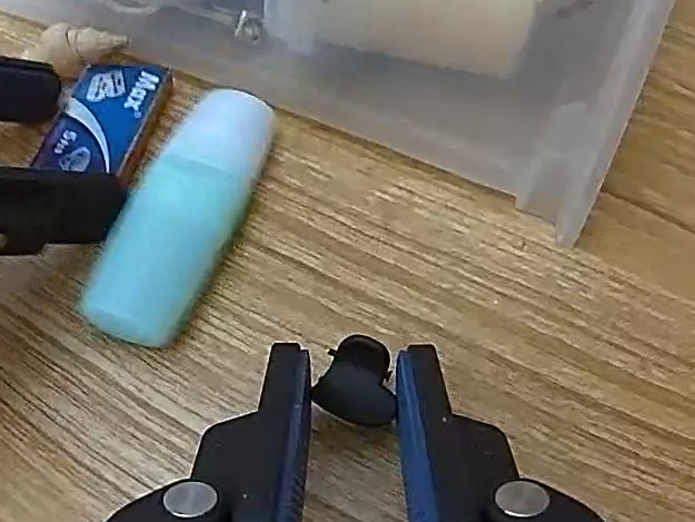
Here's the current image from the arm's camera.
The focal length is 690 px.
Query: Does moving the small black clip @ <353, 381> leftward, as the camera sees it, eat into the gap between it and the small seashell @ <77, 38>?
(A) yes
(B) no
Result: (A) yes
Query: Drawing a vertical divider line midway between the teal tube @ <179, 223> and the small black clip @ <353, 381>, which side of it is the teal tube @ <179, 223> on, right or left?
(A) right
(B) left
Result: (B) left
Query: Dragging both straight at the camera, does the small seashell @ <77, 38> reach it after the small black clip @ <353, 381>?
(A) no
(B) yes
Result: (B) yes
